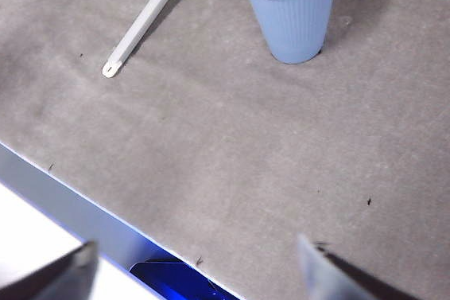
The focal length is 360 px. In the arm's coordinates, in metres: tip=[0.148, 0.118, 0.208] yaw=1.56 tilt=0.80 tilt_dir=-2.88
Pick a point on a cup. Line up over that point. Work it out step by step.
Cup: at (294, 21)
Where the gripper would land: (260, 294)
Error right in the image ≈ 0.048 m
Error up in the image ≈ 0.215 m
Image right, in the arm's axes = (cos(yaw), sin(yaw)) = (cos(1.56), sin(1.56)) = (0.011, 1.000)
Image up, in the arm's axes = (-sin(yaw), cos(yaw)) = (-1.000, 0.011)
Move = error right * image right + error up * image up = 0.048 * (0.011, 1.000) + 0.215 * (-1.000, 0.011) = (-0.214, 0.050) m
Goal = tip + move = (0.148, 0.118) + (-0.214, 0.050) = (-0.066, 0.168) m
Distance to move = sqrt((-0.214)^2 + 0.050^2) = 0.220 m
Lined up before the move (within 0.02 m)? 0.220 >= 0.02, so no
